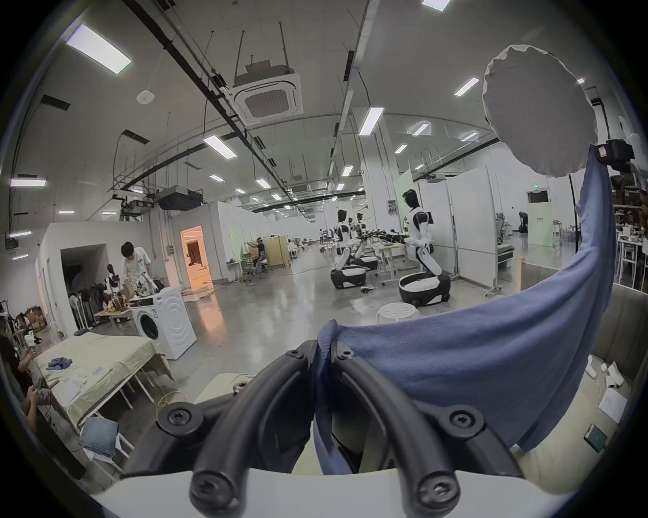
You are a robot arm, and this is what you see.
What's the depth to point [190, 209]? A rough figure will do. About 6.1 metres.
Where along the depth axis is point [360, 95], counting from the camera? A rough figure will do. About 4.3 metres.
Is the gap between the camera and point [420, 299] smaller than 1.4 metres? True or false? False.
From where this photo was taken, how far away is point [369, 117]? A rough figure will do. About 3.2 metres.
